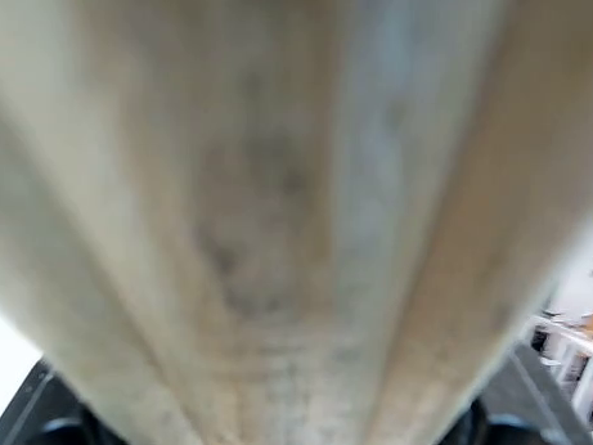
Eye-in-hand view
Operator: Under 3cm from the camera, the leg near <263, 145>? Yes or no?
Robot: no
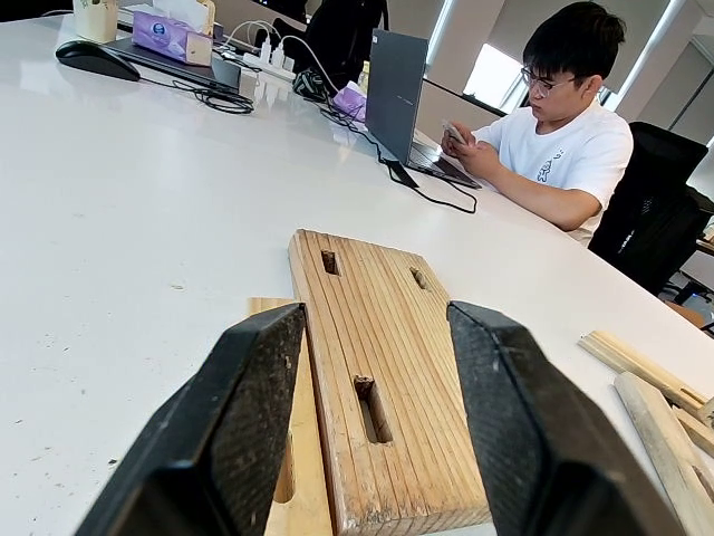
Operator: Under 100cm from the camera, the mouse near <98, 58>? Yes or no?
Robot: yes
